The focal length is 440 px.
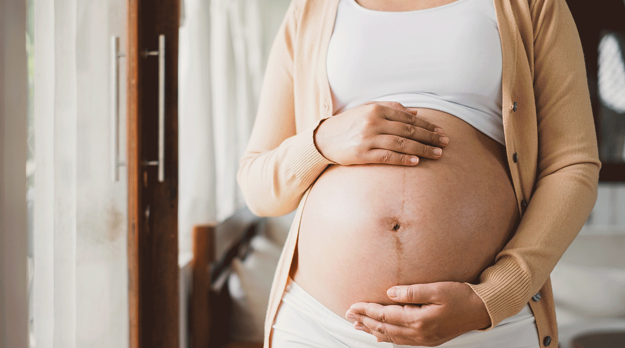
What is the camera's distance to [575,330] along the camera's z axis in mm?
1957

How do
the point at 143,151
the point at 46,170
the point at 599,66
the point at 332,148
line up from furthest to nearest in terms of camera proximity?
the point at 599,66 → the point at 143,151 → the point at 46,170 → the point at 332,148

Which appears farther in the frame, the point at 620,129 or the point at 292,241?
the point at 620,129

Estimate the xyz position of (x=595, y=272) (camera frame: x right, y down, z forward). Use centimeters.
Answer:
(142, 49, 218)

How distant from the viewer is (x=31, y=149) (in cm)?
83

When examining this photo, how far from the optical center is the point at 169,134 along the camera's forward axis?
1230mm

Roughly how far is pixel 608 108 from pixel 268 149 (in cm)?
292

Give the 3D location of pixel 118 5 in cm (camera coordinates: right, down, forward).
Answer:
(-49, -43, 111)

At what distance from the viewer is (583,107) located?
730 millimetres

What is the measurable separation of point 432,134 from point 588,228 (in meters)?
2.82

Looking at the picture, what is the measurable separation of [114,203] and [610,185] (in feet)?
10.4

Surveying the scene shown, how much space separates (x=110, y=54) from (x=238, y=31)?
2035mm

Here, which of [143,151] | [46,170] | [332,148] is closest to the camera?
[332,148]

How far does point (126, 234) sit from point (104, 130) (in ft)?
0.90

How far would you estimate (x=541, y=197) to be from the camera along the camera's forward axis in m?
0.71

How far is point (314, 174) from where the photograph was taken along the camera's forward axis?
0.75 meters

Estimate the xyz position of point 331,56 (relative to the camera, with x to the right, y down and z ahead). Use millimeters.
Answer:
(36, -216, 800)

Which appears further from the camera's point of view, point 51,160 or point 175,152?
point 175,152

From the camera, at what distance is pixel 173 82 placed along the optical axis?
1.22 metres

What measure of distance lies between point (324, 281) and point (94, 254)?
65 cm

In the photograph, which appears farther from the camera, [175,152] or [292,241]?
[175,152]

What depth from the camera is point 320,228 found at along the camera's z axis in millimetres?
742

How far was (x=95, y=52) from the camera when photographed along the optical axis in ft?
3.45
